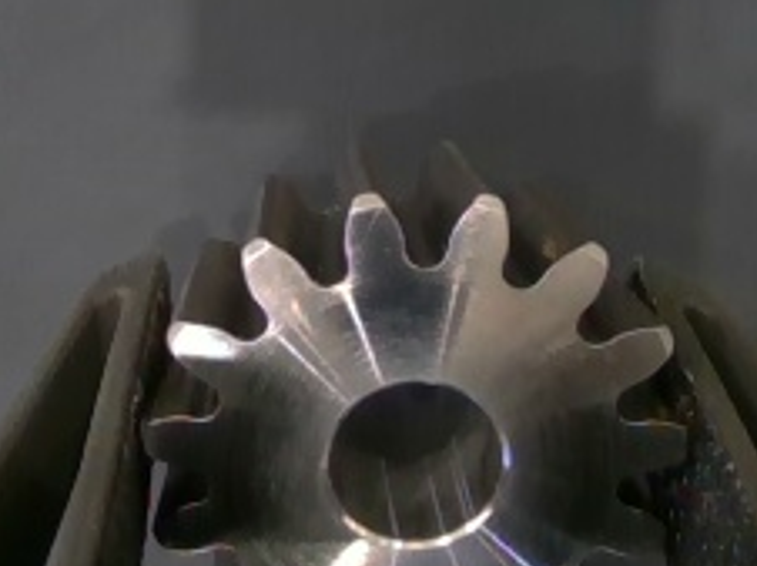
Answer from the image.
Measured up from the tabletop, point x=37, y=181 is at 0.0 in.
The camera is 5.8 in above the tabletop.
